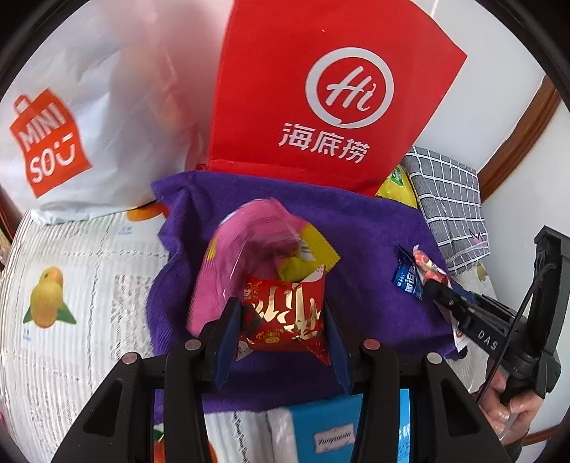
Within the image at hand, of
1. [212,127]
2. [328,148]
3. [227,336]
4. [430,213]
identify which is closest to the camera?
[227,336]

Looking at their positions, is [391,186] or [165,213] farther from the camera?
[391,186]

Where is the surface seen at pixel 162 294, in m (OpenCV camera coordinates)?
(-0.078, 0.031, 0.128)

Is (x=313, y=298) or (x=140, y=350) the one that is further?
(x=140, y=350)

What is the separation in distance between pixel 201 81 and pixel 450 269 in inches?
17.01

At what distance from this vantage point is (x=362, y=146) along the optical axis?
20.4 centimetres

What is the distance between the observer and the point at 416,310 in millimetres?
224

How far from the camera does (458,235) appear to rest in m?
0.307

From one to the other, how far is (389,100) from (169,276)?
0.241 m

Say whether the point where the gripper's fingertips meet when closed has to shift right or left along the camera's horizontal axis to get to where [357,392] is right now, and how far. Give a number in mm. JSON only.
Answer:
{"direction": "right", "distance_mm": 27}

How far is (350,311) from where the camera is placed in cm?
20.2

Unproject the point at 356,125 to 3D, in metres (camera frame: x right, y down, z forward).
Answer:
(0.073, -0.119, 0.180)

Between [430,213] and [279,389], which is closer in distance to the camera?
[279,389]

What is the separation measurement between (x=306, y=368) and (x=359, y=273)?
12.0cm

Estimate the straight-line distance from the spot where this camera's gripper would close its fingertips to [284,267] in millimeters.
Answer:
23

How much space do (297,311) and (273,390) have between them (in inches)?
3.11

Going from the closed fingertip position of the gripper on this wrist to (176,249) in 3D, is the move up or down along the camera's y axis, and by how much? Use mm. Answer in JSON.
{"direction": "up", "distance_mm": 33}

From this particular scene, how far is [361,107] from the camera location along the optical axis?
0.532ft

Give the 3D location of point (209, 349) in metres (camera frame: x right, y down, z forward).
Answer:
(-0.026, 0.038, 0.072)

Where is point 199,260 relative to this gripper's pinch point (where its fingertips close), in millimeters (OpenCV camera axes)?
(-69, -23, 47)

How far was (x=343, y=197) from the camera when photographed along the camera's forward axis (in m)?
0.252

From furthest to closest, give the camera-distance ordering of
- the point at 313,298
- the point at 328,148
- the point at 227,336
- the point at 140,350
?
1. the point at 328,148
2. the point at 140,350
3. the point at 313,298
4. the point at 227,336

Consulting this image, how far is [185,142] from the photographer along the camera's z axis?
0.192 meters

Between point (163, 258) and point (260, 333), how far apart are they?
0.418 feet

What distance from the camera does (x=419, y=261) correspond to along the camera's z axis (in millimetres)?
191

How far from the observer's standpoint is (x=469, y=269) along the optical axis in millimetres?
327

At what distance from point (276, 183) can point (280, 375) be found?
0.184 metres
